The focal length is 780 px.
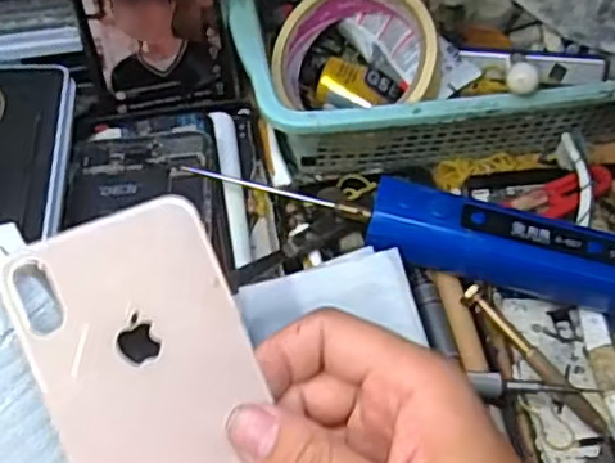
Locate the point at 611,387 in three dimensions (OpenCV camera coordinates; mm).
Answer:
(147, 75, 366)

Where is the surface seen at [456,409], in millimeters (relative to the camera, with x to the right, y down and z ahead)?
(48, 58, 248)

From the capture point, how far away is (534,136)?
44.1 cm

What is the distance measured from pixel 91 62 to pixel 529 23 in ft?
0.865

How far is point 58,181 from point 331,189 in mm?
144

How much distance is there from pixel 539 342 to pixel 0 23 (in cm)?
32.9

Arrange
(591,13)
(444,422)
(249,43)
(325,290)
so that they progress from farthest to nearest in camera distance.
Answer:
(591,13) → (249,43) → (325,290) → (444,422)

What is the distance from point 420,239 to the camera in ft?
1.219

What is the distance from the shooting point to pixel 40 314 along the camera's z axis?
0.262 m

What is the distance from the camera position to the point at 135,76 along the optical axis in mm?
428

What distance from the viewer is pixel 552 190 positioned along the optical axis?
1.407ft

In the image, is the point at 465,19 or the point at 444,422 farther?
the point at 465,19

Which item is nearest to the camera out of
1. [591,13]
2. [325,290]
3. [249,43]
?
[325,290]

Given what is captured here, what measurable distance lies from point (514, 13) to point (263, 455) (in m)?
0.350

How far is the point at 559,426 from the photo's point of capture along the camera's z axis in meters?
0.369

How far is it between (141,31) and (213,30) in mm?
38

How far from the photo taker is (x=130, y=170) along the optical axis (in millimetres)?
410

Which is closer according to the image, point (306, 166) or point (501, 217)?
point (501, 217)

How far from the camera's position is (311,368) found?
0.274 meters

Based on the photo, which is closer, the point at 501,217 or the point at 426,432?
the point at 426,432

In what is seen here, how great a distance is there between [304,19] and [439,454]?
278mm

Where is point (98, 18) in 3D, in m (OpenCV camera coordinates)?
(-0.106, -0.108, 0.404)

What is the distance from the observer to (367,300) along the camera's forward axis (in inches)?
14.07
